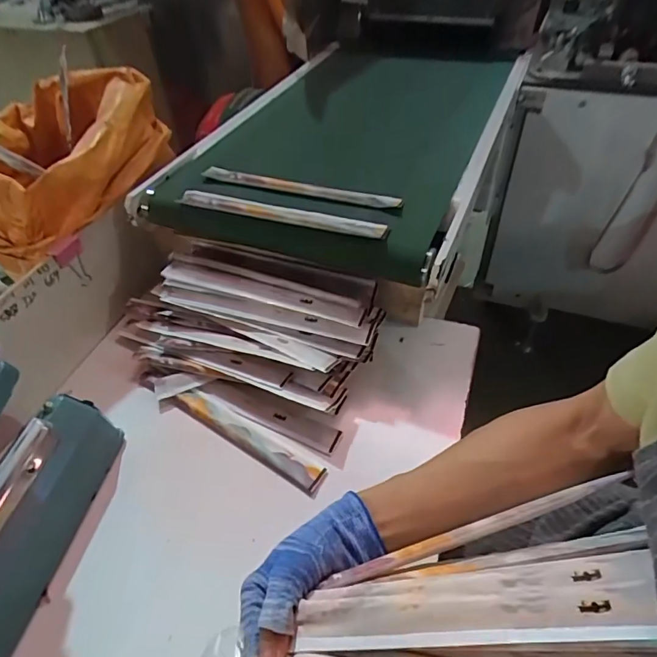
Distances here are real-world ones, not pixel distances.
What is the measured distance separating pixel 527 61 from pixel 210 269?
751 mm

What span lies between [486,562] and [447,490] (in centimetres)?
5.7

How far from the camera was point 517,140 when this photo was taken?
86.5 cm

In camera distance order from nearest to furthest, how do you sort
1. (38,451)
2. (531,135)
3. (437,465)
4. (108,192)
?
(437,465)
(38,451)
(108,192)
(531,135)

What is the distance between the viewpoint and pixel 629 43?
0.785 meters

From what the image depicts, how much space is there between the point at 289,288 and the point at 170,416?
8.35 inches

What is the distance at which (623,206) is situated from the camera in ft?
2.881

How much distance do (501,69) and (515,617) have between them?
54.80 inches

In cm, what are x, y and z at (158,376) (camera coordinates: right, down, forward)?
(-22.1, 6.3, 58.3)

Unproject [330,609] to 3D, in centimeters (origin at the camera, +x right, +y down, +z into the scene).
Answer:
(0.1, 18.0, 28.7)

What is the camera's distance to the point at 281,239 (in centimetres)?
55.3

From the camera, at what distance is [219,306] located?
0.573 meters

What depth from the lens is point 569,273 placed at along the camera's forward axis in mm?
1094

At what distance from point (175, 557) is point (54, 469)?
0.495 ft

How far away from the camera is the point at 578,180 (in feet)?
2.981

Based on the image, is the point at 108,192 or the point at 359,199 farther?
the point at 108,192

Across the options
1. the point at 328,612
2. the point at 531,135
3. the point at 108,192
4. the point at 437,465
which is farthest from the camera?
the point at 531,135

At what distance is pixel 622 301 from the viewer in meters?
1.055

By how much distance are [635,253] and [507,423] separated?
2.730 feet

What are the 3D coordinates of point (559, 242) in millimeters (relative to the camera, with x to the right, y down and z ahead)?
(531, -197, 1029)

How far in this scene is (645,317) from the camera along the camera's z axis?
1054mm

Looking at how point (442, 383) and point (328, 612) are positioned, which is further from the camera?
point (442, 383)

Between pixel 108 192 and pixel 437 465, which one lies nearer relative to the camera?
pixel 437 465
